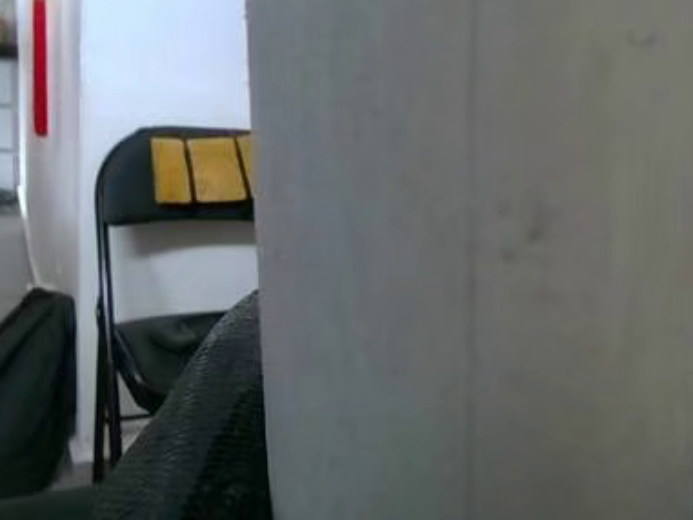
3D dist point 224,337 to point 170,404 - 9 mm
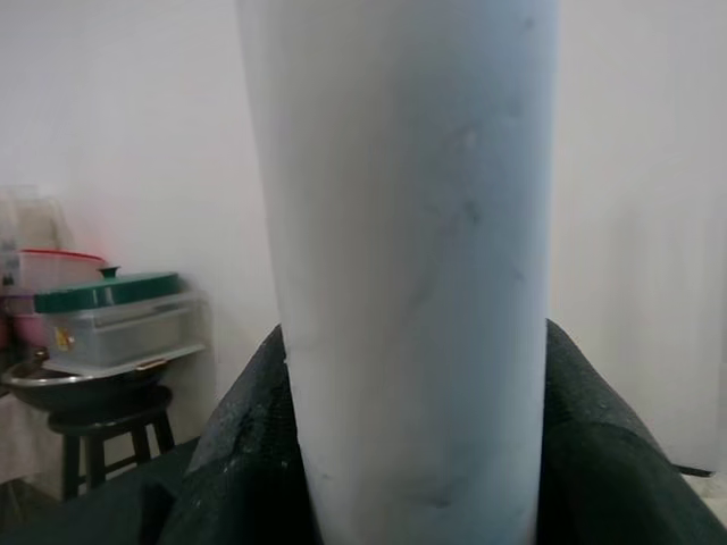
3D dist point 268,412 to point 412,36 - 52 mm
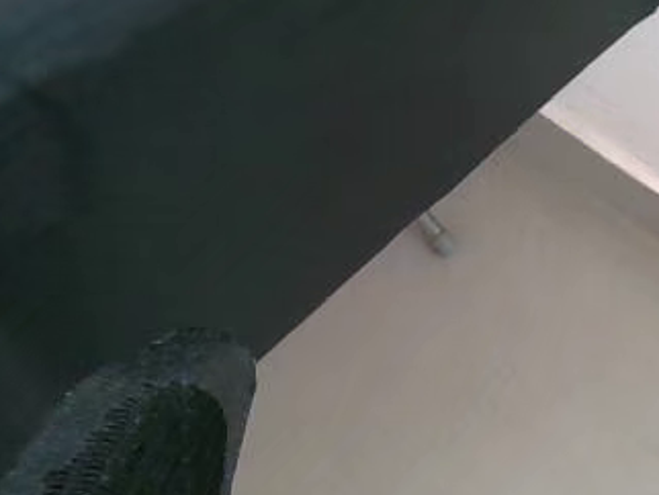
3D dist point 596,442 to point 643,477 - 64 mm
